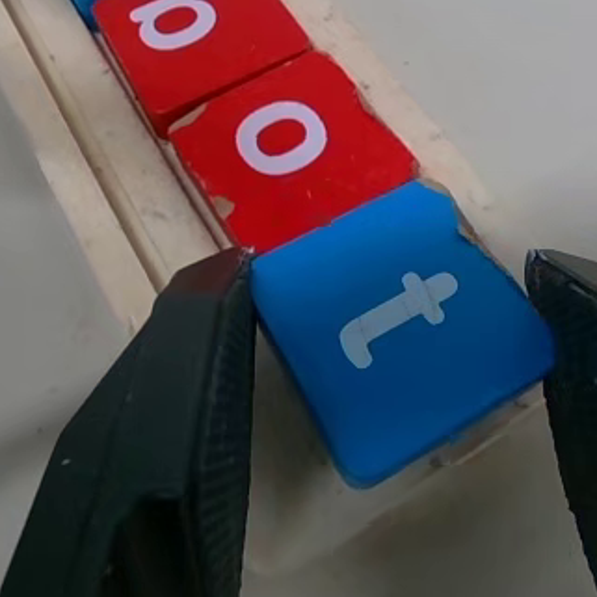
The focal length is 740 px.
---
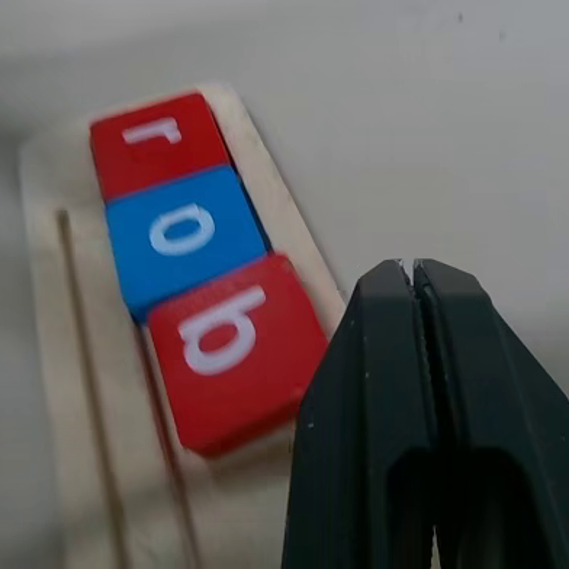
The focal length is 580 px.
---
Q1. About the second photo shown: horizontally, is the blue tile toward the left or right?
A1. left

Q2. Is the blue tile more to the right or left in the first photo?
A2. right

